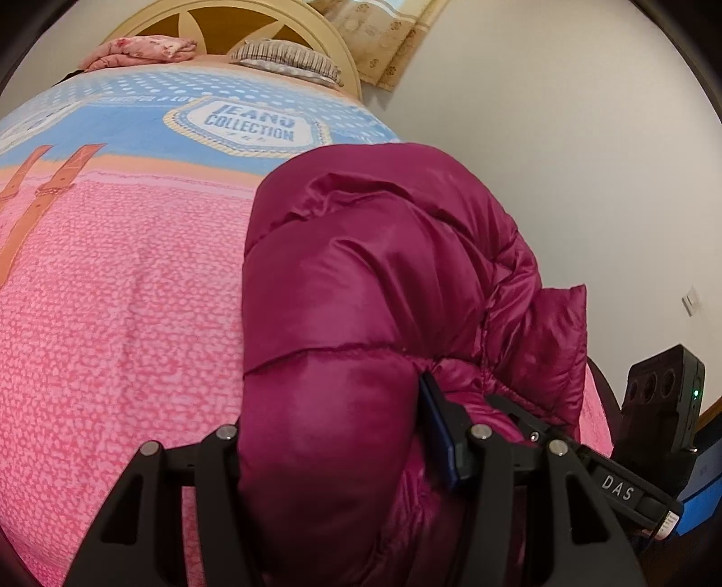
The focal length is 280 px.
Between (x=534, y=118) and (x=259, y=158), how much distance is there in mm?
1545

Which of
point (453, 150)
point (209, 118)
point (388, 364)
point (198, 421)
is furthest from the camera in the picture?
point (453, 150)

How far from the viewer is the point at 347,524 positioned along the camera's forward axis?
0.066 metres

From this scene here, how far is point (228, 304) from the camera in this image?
6.37 inches

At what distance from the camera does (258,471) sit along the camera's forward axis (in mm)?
65

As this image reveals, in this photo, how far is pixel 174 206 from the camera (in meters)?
0.195

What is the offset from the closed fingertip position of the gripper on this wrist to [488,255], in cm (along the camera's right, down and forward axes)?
(8.2, -6.6, 1.9)

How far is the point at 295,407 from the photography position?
0.073 m

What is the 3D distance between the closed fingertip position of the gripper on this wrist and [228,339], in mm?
76

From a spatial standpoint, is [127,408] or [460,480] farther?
[127,408]

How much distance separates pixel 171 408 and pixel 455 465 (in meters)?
0.129

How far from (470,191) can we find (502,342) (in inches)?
3.67

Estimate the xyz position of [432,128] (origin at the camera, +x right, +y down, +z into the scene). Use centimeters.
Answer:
(56.6, -126.3, 158.8)

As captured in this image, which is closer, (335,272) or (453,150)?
(335,272)

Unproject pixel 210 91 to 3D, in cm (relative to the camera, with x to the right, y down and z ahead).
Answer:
(-35.0, -53.1, 45.1)

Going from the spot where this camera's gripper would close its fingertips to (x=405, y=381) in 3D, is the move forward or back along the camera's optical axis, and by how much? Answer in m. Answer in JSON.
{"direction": "back", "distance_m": 0.036}

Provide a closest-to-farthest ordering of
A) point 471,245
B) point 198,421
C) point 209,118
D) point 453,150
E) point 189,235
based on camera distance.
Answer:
point 198,421 → point 471,245 → point 189,235 → point 209,118 → point 453,150

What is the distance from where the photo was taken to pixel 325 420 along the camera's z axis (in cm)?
7.3

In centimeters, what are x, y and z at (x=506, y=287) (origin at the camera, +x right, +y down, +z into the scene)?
(9.6, -1.2, 15.2)

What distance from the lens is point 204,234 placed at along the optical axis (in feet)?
0.621

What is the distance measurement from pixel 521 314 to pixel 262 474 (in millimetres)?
163

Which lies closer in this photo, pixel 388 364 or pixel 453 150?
pixel 388 364

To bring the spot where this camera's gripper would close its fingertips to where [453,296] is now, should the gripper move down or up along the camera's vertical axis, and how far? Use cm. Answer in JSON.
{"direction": "up", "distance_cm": 4.0}

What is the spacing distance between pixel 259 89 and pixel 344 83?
923 mm

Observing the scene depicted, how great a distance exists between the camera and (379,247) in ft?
0.337

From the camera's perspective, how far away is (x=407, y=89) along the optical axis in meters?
1.353

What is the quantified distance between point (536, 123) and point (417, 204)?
159.9cm
